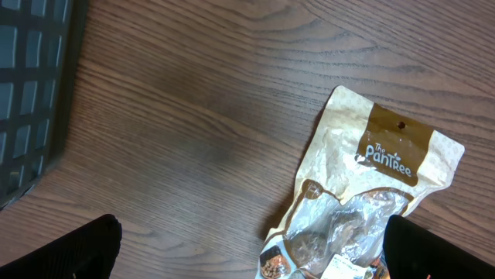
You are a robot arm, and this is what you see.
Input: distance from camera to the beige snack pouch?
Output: 24.4 cm.
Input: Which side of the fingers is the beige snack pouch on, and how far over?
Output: Right by 12.9 cm.
